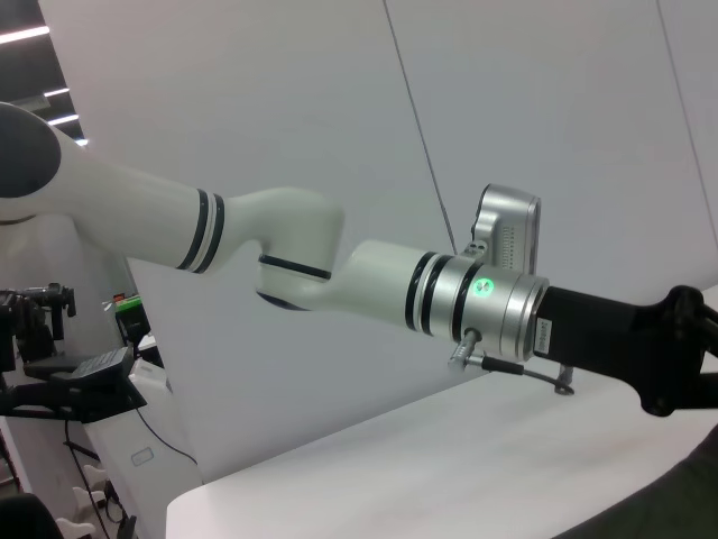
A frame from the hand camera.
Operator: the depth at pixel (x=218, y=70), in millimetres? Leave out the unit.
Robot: 827
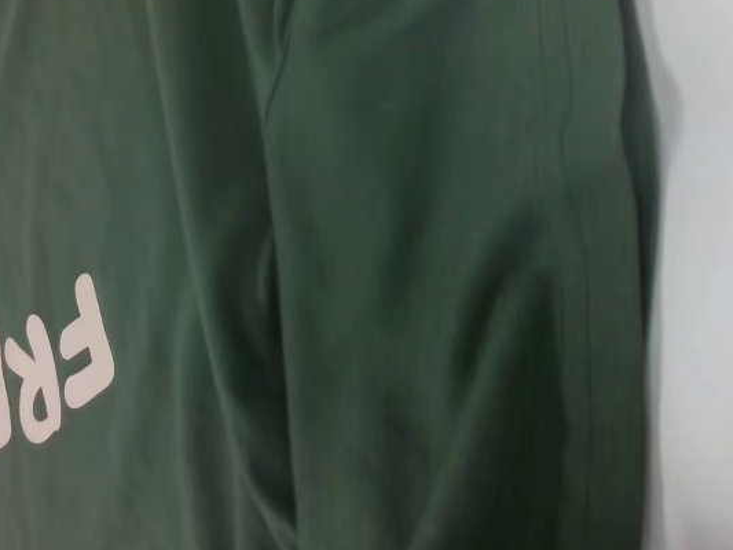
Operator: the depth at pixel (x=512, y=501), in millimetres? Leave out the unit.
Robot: 195
